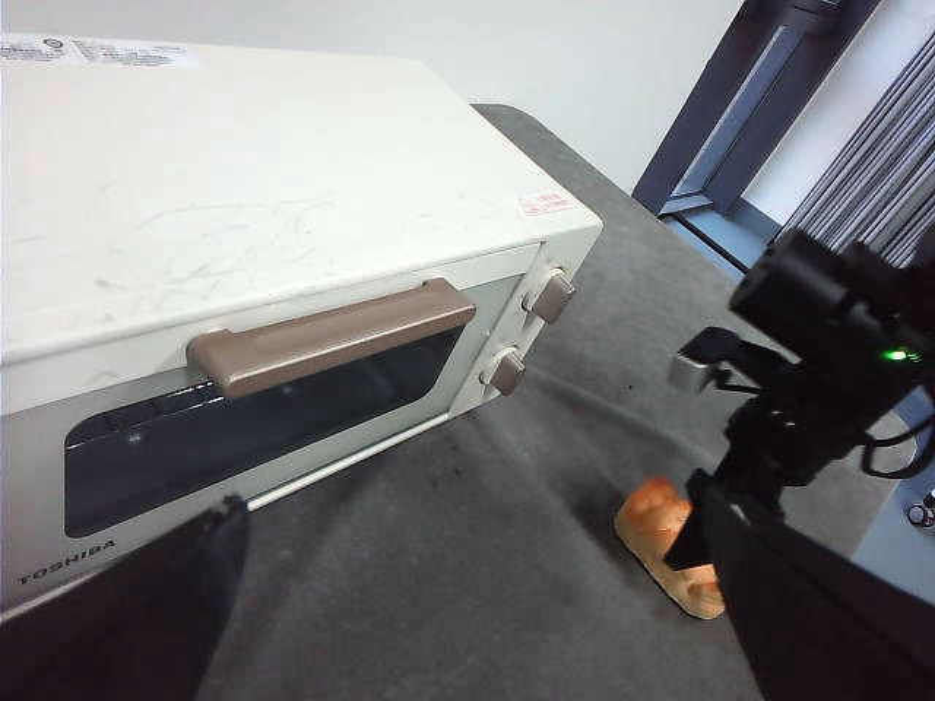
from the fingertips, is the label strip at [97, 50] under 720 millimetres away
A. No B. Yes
B
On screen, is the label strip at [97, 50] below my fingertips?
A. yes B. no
B
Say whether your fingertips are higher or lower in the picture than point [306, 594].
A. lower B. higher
B
